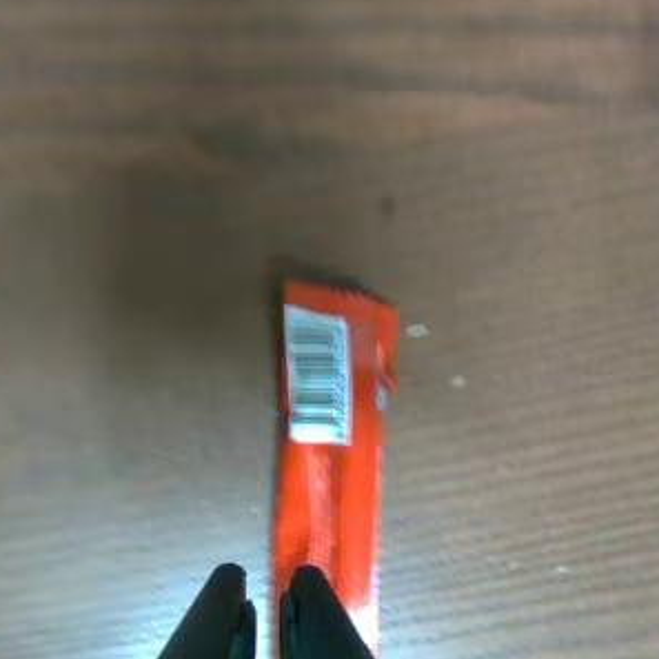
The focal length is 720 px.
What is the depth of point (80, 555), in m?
0.19
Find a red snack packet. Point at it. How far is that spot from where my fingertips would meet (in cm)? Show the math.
Where the fingertips would meet: pixel (255, 604), depth ≈ 9.5 cm
Red snack packet: pixel (338, 325), depth ≈ 19.2 cm
Ahead = object depth − fingertip depth = 19.2 − 9.5 = 9.7 cm
Right of the fingertips ≈ 2.1 cm
Down from the fingertips ≈ -4.0 cm
Straight-line distance = √(ahead² + right² + down²) = √(9.7² + 2.1² + (-4.0)²) = 10.7 cm
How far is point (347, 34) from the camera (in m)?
0.20
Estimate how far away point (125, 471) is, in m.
0.19
